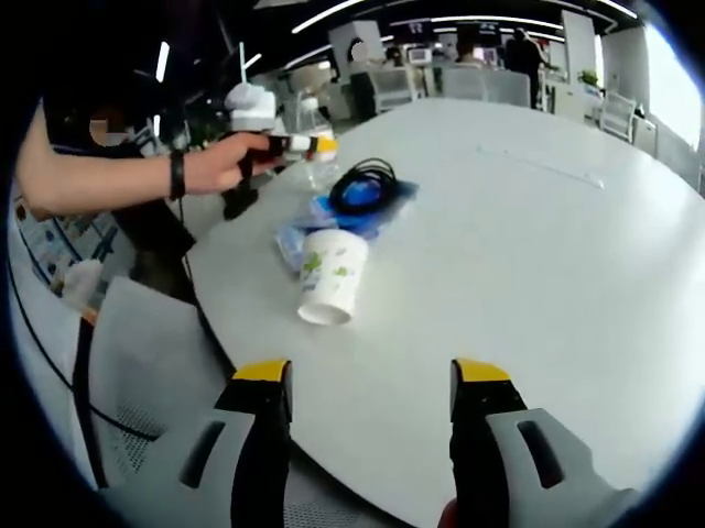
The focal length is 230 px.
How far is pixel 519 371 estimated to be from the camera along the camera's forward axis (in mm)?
151

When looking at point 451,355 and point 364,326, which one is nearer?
point 451,355

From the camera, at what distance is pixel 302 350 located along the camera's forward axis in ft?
0.724

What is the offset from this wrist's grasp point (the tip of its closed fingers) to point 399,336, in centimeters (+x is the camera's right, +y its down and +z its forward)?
(2.2, 1.8, 8.1)

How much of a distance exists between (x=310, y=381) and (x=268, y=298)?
0.129m

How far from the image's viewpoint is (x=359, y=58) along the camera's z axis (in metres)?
2.431

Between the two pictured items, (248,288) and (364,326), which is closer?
(364,326)

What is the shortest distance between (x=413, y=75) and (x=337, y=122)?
74.93 inches

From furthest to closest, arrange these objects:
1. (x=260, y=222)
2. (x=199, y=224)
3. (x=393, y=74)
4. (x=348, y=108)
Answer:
(x=348, y=108) → (x=393, y=74) → (x=199, y=224) → (x=260, y=222)

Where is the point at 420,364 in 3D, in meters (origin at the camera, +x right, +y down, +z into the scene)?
(0.049, 0.093, 0.184)

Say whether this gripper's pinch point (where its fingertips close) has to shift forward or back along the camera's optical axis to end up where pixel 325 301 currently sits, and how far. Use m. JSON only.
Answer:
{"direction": "forward", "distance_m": 0.068}

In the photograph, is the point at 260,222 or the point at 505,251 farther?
the point at 260,222

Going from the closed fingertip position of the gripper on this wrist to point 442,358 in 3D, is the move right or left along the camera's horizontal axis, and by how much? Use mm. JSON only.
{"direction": "right", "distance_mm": 57}

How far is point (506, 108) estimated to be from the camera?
65.7cm

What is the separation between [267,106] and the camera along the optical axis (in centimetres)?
25.9

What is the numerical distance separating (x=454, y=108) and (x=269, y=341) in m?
0.937

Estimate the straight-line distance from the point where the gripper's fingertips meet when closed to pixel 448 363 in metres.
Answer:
0.088

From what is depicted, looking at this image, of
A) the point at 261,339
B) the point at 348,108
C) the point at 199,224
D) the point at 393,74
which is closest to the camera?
the point at 261,339

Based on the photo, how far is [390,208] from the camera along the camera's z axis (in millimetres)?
314

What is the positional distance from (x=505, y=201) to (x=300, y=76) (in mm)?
4738

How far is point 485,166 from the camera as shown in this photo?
37.3 centimetres

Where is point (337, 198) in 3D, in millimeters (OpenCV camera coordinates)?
(-39, -89, 344)

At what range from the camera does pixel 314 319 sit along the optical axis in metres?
0.232

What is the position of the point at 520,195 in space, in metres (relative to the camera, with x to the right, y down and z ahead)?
(0.245, -0.097, 0.297)

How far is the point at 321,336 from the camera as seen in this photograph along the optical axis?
228 mm

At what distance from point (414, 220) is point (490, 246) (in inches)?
4.33

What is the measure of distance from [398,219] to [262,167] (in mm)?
225
